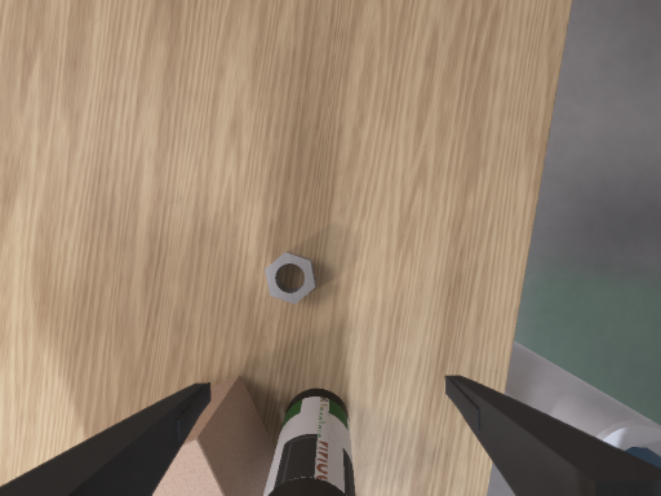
Question: Checking: how far is the nut @ (280,287) from my camera right now?
Answer: 10.6 in

Question: Q: distance between the spot at pixel (544,280) and the spot at pixel (528,319)?
Answer: 5.9 in

Question: In this image, which is closer: the spot at pixel (123,69) or the spot at pixel (600,146)?
Answer: The spot at pixel (123,69)

Question: Need depth of the spot at pixel (638,150) from the camera.
Answer: 43.5 in

Question: How much is the distance from the nut @ (280,287) to the spot at pixel (123,69)?
Answer: 9.3 in

Question: From the camera, how far is the spot at pixel (607,71)?
Answer: 43.1 in

Question: If you stretched a string from the spot at pixel (638,150) straight to the spot at pixel (203,473), how long would it be?
Answer: 61.1 in

Question: How far does the camera sit from the spot at pixel (544,280)?
Answer: 44.3 in

